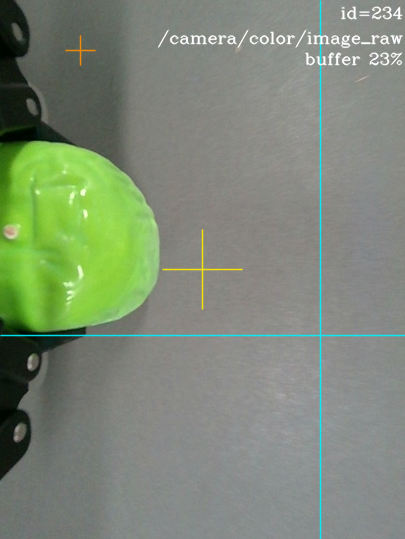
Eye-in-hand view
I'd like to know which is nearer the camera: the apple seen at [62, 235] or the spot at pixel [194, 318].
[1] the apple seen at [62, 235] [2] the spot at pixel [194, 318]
[1] the apple seen at [62, 235]

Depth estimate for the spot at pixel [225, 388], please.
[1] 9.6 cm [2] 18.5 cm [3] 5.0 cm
[2] 18.5 cm

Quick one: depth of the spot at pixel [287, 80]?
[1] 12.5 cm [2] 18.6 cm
[2] 18.6 cm

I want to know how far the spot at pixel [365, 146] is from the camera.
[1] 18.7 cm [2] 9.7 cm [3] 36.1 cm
[1] 18.7 cm

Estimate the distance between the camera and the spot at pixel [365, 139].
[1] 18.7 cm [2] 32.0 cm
[1] 18.7 cm

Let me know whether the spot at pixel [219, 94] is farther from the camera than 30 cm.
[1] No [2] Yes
[1] No

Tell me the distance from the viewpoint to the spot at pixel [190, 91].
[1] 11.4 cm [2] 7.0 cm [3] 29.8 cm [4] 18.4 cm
[4] 18.4 cm

